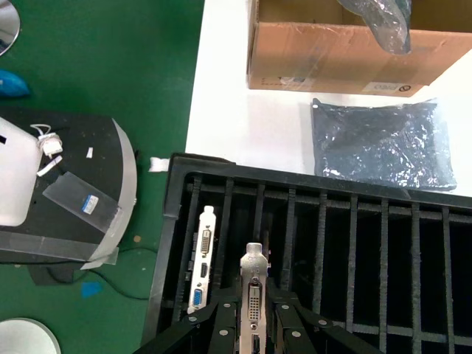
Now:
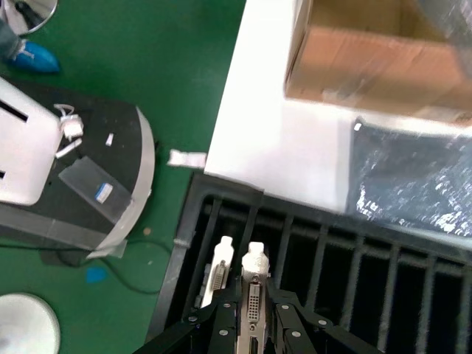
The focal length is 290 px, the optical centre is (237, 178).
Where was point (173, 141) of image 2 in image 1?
[152, 149]
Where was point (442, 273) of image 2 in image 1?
[396, 216]
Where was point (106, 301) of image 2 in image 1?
[104, 313]
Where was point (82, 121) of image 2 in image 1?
[60, 138]
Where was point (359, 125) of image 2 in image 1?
[316, 105]
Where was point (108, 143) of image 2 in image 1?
[88, 156]
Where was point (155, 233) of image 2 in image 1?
[145, 239]
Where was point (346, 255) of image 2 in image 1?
[314, 212]
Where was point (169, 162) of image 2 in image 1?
[151, 169]
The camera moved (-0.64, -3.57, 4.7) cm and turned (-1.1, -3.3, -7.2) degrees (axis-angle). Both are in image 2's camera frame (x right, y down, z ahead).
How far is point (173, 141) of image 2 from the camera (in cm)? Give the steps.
In image 1: (152, 149)
Lens distortion: small
Without the rotation = (152, 149) rotated by (1.1, 3.3, 7.2) degrees = (174, 135)
Shift in y = 135 - 141 = -6 px, too small to triangulate
Depth ≈ 118.3 cm
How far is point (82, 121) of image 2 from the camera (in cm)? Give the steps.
In image 1: (60, 138)
Lens distortion: small
Without the rotation = (60, 138) rotated by (1.1, 3.3, 7.2) degrees = (88, 113)
Shift in y = 113 - 121 = -8 px, too small to triangulate
Depth ≈ 94.3 cm
